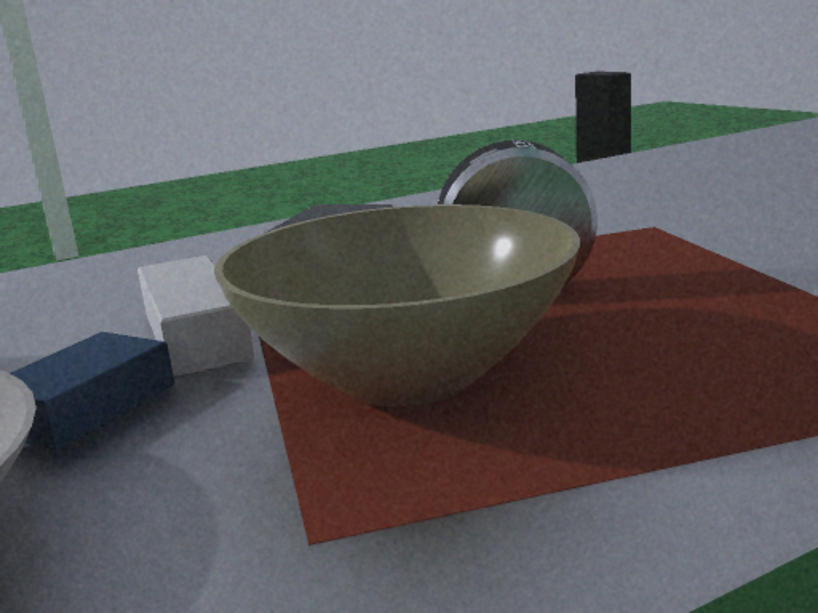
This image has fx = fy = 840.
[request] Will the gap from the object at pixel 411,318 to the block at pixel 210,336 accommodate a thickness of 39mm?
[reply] No
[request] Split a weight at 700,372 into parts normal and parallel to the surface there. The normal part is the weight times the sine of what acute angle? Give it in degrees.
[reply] 90 degrees
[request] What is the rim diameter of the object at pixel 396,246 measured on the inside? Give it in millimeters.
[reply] 147mm
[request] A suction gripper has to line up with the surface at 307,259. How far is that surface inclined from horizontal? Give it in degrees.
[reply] 59 degrees
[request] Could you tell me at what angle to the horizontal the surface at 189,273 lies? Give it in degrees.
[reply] 0 degrees
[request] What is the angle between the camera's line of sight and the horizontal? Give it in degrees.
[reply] 19 degrees
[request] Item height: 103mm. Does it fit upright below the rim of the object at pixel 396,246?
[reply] No
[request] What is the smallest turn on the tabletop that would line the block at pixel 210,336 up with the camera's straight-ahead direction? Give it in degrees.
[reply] 21 degrees
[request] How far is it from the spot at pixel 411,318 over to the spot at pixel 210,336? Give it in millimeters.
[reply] 149mm
